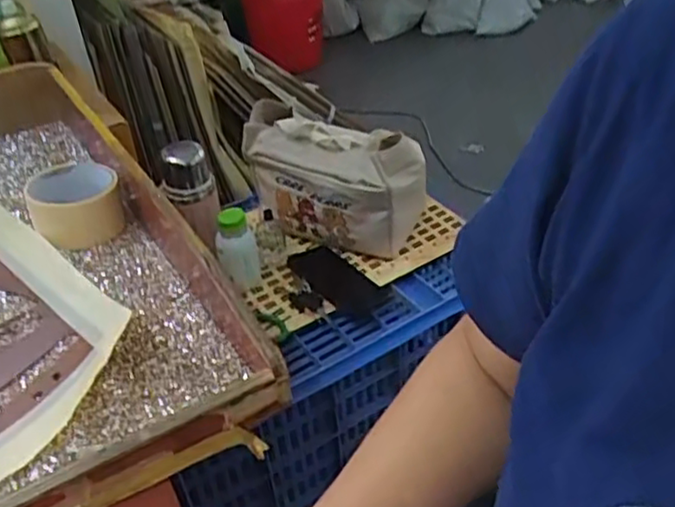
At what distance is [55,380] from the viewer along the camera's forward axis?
1.711ft

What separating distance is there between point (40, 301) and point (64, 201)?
4.12 inches

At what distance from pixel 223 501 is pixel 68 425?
51.1 cm

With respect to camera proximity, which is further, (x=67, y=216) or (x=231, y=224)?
(x=231, y=224)

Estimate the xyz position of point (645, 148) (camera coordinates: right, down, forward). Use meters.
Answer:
(0.111, -0.038, 0.244)

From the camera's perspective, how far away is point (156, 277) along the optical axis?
2.050 ft

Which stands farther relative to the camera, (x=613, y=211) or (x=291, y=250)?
(x=291, y=250)

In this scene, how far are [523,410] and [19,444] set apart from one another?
36.5 cm

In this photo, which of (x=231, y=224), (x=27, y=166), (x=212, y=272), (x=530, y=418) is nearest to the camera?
(x=530, y=418)

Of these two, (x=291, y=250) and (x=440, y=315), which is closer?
(x=440, y=315)

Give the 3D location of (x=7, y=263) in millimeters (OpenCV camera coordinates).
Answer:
(-315, 9, 650)

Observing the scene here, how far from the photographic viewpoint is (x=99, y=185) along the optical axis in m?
0.67

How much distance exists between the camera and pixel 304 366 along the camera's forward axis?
94.0 centimetres

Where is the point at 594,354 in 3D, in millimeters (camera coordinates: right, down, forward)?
(97, 38, 254)

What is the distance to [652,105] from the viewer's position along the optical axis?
0.24m

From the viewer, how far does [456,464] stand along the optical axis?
0.41 meters

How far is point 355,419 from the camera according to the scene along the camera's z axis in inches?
40.03

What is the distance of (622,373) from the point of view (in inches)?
9.54

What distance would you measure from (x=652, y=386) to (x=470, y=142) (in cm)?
189.8

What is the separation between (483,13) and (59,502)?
98.96 inches

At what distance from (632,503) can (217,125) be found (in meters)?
1.47

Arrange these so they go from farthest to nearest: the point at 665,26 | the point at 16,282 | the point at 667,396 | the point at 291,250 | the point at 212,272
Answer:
the point at 291,250
the point at 16,282
the point at 212,272
the point at 665,26
the point at 667,396

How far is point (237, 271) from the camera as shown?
1.01 meters
